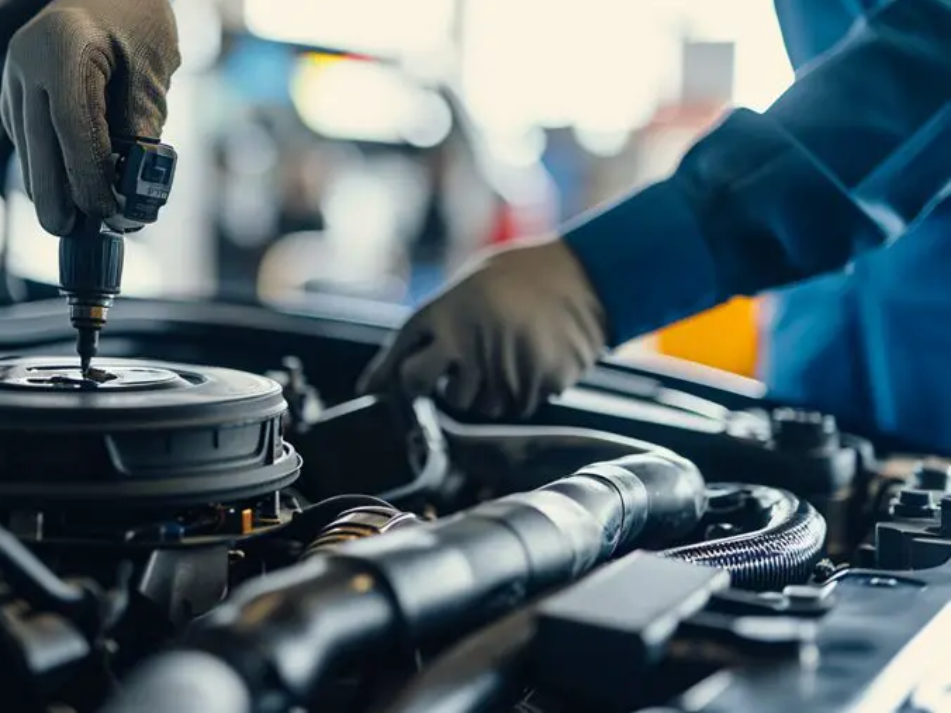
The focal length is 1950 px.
Query: Please work out how wide the blue jacket cuff @ (646, 260) is. In m, please.
Result: 0.10
Query: How wide should I open the fingers to get around the radiator hose @ (433, 578) (m)?
Result: 0.06
Query: Which would the camera see as farther away: the blue jacket cuff @ (646, 260) or the radiator hose @ (433, 578)?
Result: blue jacket cuff
Query: How much distance separates the camera from the gray work glove @ (90, 82) (m)?
Result: 1.33
Query: dist the black power tool @ (109, 243) to the gray work glove @ (90, 82) (m)?
Result: 0.17
